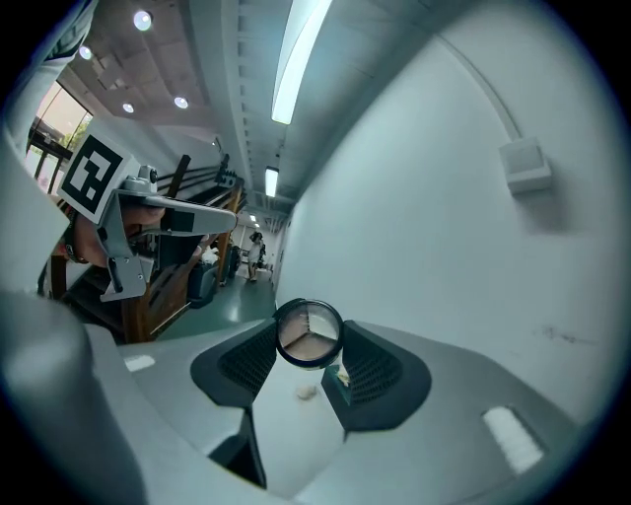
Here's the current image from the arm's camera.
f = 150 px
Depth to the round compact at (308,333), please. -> approx. 9.2 centimeters
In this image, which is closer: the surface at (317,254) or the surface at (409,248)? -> the surface at (409,248)
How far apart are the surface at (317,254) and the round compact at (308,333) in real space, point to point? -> approx. 101.3 centimeters
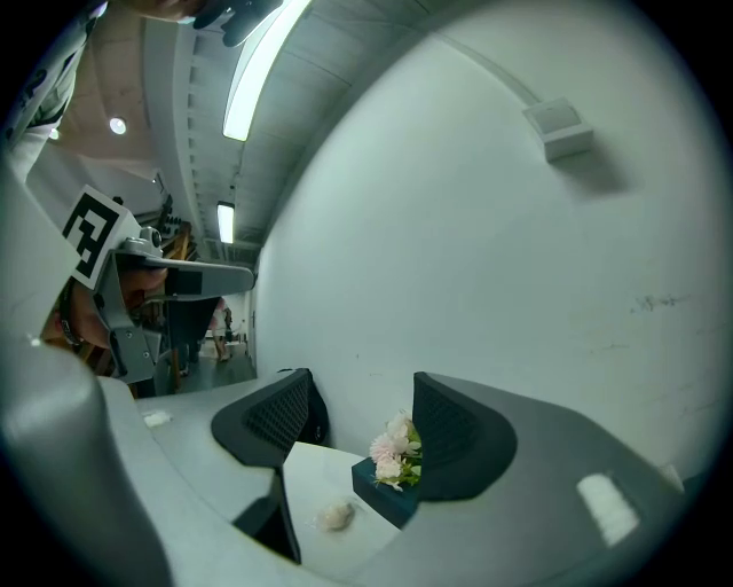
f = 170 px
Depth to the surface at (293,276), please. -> approx. 98.1 centimeters
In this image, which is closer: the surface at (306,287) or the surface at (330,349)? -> the surface at (330,349)
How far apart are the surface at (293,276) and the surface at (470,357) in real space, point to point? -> approx. 95.7 centimeters
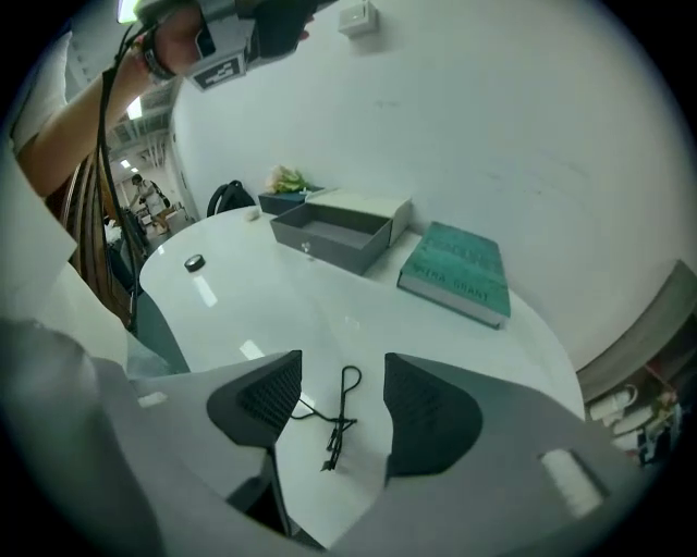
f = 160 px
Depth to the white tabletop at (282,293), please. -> approx. 24.9 centimeters
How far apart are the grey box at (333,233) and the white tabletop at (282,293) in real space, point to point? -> approx. 19.7 centimeters
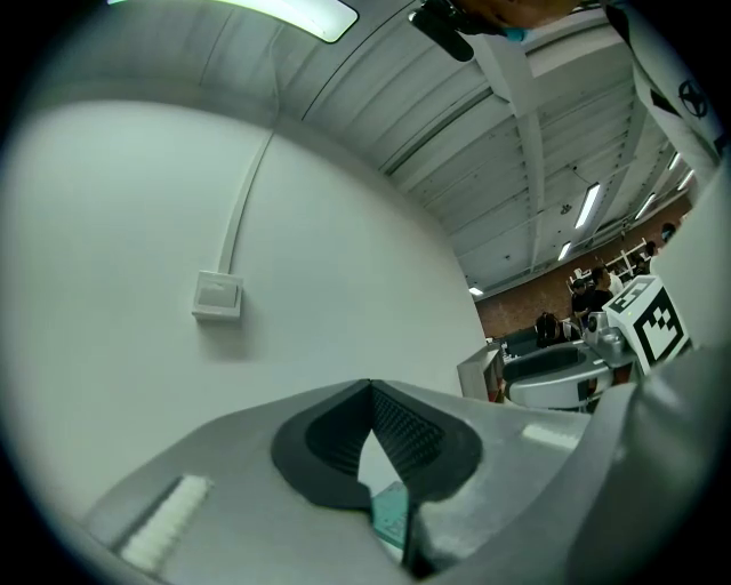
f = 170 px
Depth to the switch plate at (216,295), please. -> approx. 24.6 centimeters
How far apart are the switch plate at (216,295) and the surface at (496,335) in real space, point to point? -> approx. 712.8 centimeters
